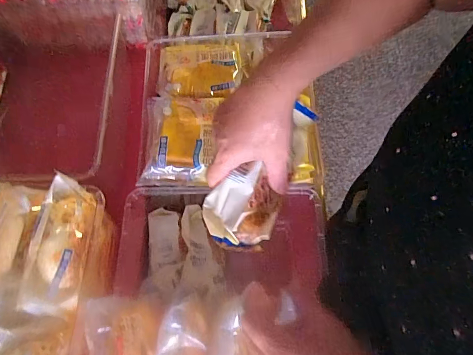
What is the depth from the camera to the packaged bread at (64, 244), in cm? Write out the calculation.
Opposite edges: (62, 175), (35, 312)
Actual span across the line of sight: about 15.2 cm
Apparent span = sqrt((62 - 35)^2 + (312 - 175)^2) = 140 px
Focal length: about 330 px
Depth = focal length * actual span / apparent span = 330 * 15.2 / 140 = 35.8 cm
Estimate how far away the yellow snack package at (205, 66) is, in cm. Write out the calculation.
Opposite edges: (159, 70), (242, 70)
Actual span across the line of sight: about 15.3 cm
Apparent span = 242 - 159 = 83 px
Depth = focal length * actual span / apparent span = 330 * 15.3 / 83 = 60.8 cm
